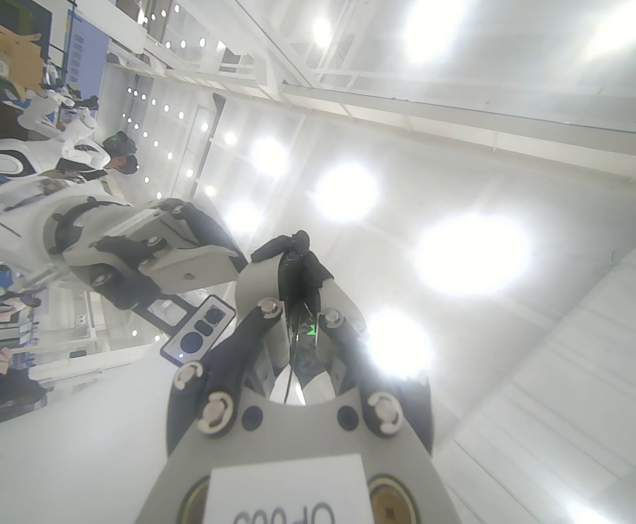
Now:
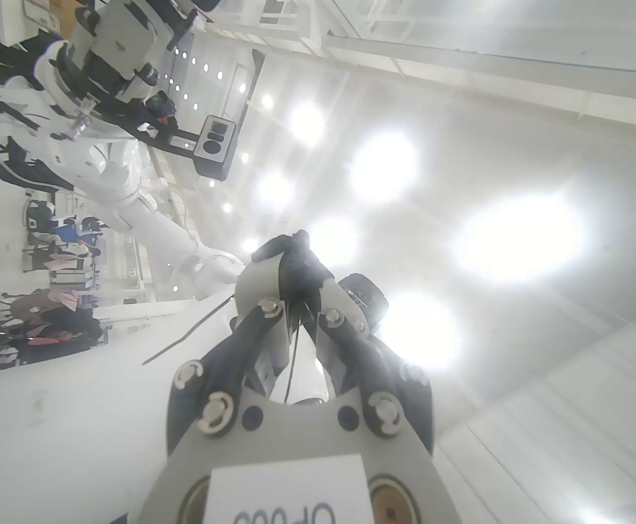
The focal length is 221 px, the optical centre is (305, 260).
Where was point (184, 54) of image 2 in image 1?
[143, 96]
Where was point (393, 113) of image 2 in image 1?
[347, 148]
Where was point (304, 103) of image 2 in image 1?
[266, 140]
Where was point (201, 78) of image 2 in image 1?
[162, 117]
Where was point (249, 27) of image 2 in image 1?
[209, 74]
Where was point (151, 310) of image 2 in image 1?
[105, 361]
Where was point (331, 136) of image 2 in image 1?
[294, 169]
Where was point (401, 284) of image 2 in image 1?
[373, 302]
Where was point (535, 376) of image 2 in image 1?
[502, 377]
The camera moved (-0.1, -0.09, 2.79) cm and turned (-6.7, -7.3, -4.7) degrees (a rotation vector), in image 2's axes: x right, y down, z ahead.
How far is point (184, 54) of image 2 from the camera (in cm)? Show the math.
Same point in image 1: (143, 96)
Lens distortion: small
With the camera's turn undone = (143, 96) rotated by (6.7, 7.3, 4.7) degrees = (184, 56)
Parallax in y = 56 - 54 = 2 px, too small to triangulate
Depth ≈ 591.1 cm
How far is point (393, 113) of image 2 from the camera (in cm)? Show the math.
Same point in image 1: (347, 148)
Lens distortion: small
With the camera's turn undone = (347, 148) rotated by (6.7, 7.3, 4.7) degrees = (393, 114)
Parallax in y = 114 - 113 = 1 px, too small to triangulate
Depth ≈ 392.8 cm
